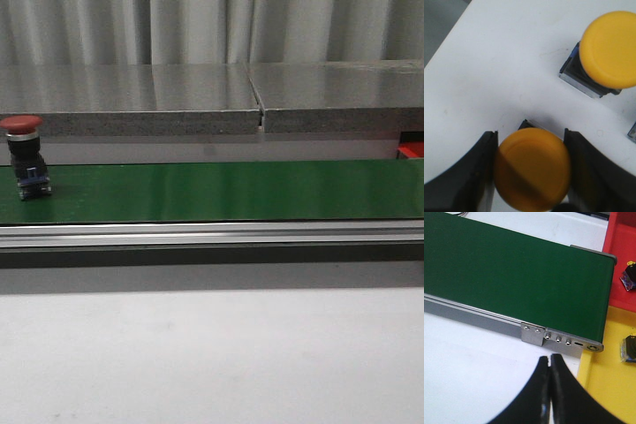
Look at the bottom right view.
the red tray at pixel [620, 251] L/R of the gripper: right
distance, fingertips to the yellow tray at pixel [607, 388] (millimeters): 236
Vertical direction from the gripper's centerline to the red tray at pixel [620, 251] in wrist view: up
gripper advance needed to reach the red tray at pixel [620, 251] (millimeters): 368
